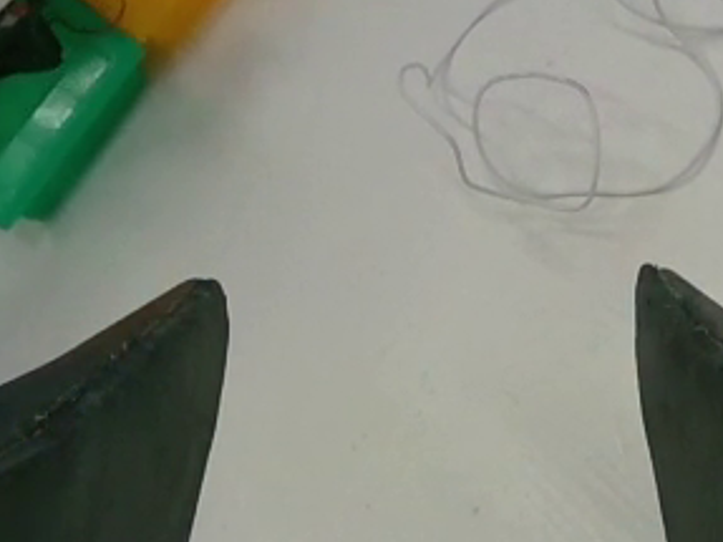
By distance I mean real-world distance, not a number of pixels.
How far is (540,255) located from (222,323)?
209mm

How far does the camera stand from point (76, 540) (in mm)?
98

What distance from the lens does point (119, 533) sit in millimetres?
109

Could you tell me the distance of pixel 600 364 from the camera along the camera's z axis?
12.19 inches

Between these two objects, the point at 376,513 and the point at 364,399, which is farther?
the point at 364,399

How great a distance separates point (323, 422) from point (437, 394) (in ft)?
0.158

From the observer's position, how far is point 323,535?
0.346 metres

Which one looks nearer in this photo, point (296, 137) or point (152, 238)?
point (296, 137)

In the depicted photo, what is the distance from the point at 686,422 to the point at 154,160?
43.6cm

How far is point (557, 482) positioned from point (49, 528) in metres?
0.229

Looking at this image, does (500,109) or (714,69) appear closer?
(714,69)

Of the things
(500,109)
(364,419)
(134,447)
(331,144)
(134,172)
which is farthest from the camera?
(134,172)

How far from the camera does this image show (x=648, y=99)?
343 mm

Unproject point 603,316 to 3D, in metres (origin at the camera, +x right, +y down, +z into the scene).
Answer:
(0.078, 0.014, 0.316)

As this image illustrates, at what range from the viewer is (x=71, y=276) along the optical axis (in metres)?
0.518

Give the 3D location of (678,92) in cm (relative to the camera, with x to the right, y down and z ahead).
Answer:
(11.1, -6.2, 33.7)

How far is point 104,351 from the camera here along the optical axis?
0.114 m

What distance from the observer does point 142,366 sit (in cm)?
11.4

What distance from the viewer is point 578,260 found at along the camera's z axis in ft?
1.087

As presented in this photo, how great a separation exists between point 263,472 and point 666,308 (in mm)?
269

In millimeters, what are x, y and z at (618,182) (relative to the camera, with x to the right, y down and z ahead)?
(89, -30, 336)

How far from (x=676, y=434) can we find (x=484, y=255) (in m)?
0.237

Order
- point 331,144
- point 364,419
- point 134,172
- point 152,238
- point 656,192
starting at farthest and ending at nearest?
point 134,172 → point 152,238 → point 331,144 → point 364,419 → point 656,192
